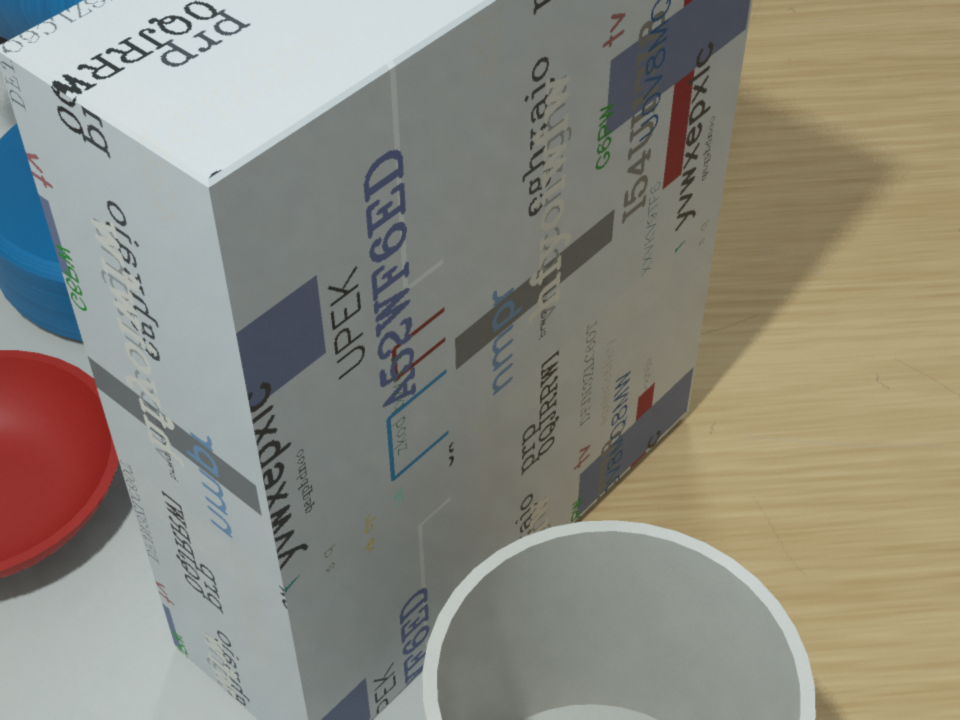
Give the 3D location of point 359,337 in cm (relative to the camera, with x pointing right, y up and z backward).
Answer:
(-2.4, 0.4, -28.7)

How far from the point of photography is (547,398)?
14.62 inches

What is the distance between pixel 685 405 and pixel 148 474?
0.187 m

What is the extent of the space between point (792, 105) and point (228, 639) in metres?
0.328

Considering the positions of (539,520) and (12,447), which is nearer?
(539,520)

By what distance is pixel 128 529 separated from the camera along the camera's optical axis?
431 mm

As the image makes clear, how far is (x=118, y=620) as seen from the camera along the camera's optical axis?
0.409m

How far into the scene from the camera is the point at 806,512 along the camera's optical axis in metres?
0.437

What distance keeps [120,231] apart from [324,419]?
5.7 centimetres

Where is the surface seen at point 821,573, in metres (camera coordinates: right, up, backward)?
(0.100, -0.062, -0.422)

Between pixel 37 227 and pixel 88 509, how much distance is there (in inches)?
4.35

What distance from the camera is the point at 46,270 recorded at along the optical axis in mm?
459

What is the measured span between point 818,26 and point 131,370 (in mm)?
402

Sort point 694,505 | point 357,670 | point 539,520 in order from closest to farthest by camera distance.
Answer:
1. point 357,670
2. point 539,520
3. point 694,505

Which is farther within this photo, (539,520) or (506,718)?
(539,520)

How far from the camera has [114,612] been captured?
411 mm

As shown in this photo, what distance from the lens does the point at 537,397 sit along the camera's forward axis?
0.366 metres

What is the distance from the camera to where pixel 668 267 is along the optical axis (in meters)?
0.389

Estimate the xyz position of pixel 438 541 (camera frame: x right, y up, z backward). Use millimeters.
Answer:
(-10, -46, -363)

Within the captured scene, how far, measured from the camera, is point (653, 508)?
438 millimetres

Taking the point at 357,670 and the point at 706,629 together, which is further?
the point at 357,670

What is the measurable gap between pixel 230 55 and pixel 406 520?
5.18 inches

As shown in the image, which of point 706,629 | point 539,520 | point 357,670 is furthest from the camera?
point 539,520
